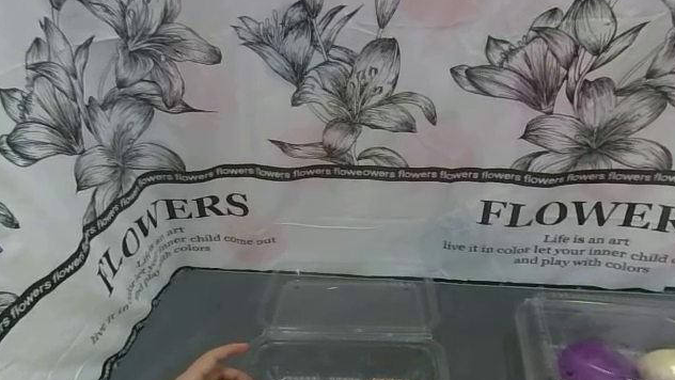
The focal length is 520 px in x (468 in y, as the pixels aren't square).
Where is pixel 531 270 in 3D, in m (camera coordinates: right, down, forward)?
(0.280, 0.129, 0.734)

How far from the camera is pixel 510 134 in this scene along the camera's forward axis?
644 mm

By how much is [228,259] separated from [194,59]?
13.03 inches

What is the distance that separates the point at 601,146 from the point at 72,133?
1.964ft

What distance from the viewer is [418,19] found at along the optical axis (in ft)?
1.958

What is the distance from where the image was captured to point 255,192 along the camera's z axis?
2.399 ft

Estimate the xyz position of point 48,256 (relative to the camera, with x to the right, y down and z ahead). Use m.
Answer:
(-0.260, 0.067, 0.466)

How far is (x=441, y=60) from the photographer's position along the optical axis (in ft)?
2.029

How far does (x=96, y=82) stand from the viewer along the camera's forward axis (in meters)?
0.577

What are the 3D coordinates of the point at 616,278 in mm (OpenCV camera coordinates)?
(395, 139, 718)

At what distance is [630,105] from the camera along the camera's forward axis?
24.02 inches

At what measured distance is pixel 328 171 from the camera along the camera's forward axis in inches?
27.64

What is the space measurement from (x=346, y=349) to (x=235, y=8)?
0.451m

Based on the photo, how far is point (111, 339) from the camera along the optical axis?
61.1 cm

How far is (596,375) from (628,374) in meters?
0.041

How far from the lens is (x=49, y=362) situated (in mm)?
484
